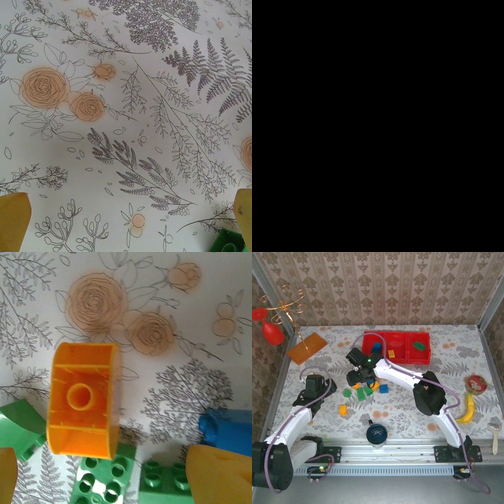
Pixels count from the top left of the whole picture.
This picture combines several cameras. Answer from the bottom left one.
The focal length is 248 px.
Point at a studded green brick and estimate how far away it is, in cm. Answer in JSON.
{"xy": [103, 494], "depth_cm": 14.6}
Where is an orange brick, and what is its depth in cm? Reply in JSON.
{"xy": [82, 400], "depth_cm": 12.7}
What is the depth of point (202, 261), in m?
0.147
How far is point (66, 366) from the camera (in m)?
0.126
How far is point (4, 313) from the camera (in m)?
0.177
